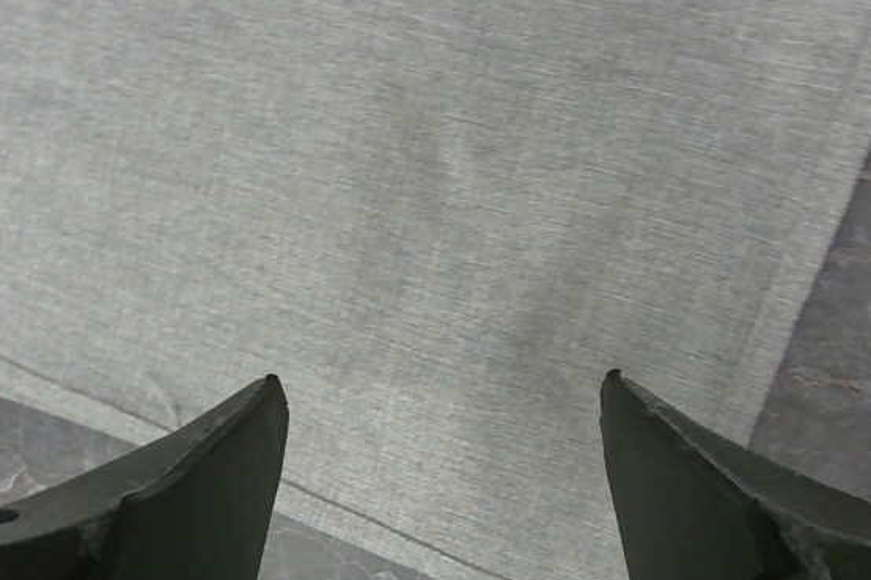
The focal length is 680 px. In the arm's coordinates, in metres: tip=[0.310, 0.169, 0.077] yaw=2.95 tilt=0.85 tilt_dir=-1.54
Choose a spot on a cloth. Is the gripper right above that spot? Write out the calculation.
Cloth: pixel (431, 172)
Where the gripper would land: (495, 354)
Error right in the image ≈ -0.020 m
Error up in the image ≈ 0.058 m
Image right, in the arm's axes = (cos(yaw), sin(yaw)) = (cos(2.95), sin(2.95)) = (-0.982, 0.190)
Image up, in the arm's axes = (-sin(yaw), cos(yaw)) = (-0.190, -0.982)
Move = error right · image right + error up · image up = -0.020 · (-0.982, 0.190) + 0.058 · (-0.190, -0.982) = (0.009, -0.061) m
Target = tip + move = (0.310, 0.169) + (0.009, -0.061) = (0.319, 0.108) m
Length of the move = √(0.009² + (-0.061)²) = 0.062 m
Lined up (within 0.02 m)? 0.062 ≥ 0.02, so no
